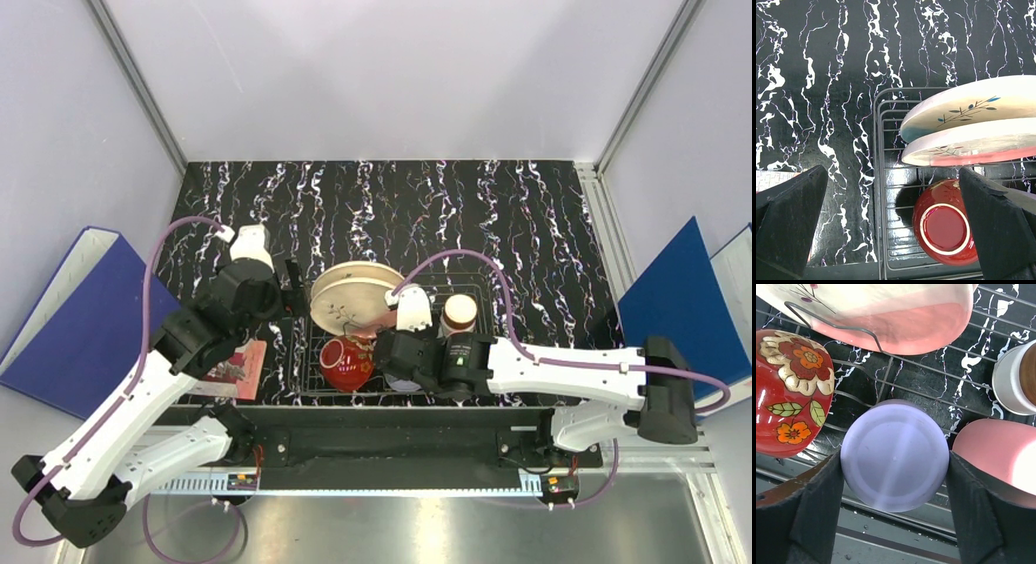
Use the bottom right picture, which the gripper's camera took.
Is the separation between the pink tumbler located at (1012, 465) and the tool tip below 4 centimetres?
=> no
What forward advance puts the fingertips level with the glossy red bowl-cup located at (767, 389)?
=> about 4.1 centimetres
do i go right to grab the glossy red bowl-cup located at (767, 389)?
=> no
